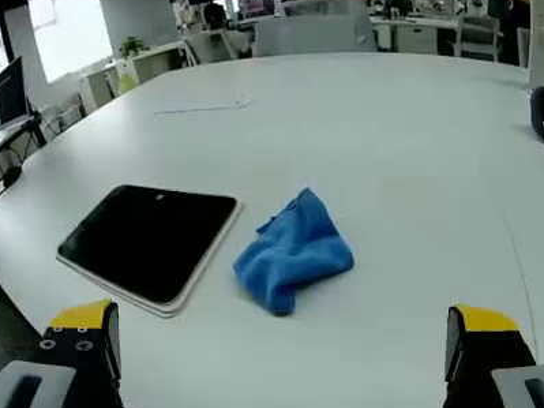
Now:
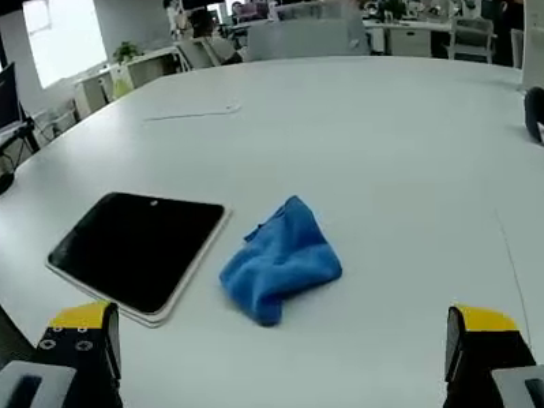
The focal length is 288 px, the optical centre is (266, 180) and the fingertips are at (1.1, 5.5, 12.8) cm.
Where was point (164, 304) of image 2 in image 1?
[177, 295]
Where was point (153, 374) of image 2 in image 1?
[162, 367]
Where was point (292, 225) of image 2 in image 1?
[305, 218]
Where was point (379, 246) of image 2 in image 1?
[389, 239]
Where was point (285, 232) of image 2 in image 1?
[298, 224]
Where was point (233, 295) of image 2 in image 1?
[248, 285]
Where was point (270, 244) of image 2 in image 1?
[283, 236]
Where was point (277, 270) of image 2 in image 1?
[291, 261]
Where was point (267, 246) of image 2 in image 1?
[280, 237]
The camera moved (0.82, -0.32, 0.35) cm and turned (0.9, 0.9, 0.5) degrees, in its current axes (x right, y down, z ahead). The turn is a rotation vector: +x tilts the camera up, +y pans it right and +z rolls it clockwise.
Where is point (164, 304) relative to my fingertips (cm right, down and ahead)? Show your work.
In image 1: (177, 295)
Lens distortion: too large to triangulate
Depth by eye: about 22.4 cm
Right of the camera: about -9.0 cm
Down from the camera: about 11.0 cm
From the fingertips = (right, down, depth) - fingertips = (-9.0, 11.0, 22.4) - (1.1, 5.5, 12.8) = (-10.1, 5.5, 9.6) cm
Between the fingers? no
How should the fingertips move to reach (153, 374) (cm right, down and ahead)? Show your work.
In image 1: (162, 367)
Lens distortion: too large to triangulate
Depth by eye: about 17.4 cm
Right of the camera: about -8.9 cm
Down from the camera: about 15.2 cm
From the fingertips = (right, down, depth) - fingertips = (-8.9, 15.2, 17.4) - (1.1, 5.5, 12.8) = (-10.0, 9.7, 4.6) cm
Between the fingers? no
